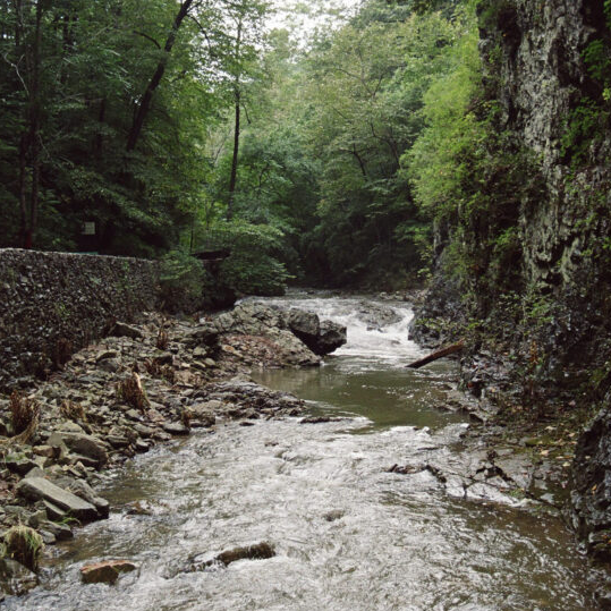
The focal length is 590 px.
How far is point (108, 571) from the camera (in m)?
4.062
